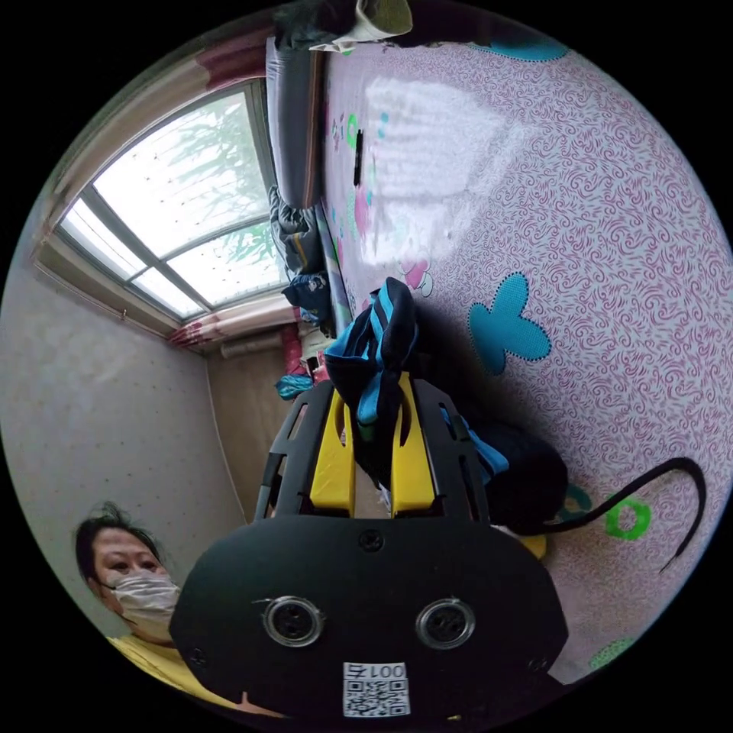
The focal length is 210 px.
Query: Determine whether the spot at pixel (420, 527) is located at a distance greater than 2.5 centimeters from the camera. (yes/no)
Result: yes
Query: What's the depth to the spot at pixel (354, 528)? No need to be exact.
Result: 0.05 meters
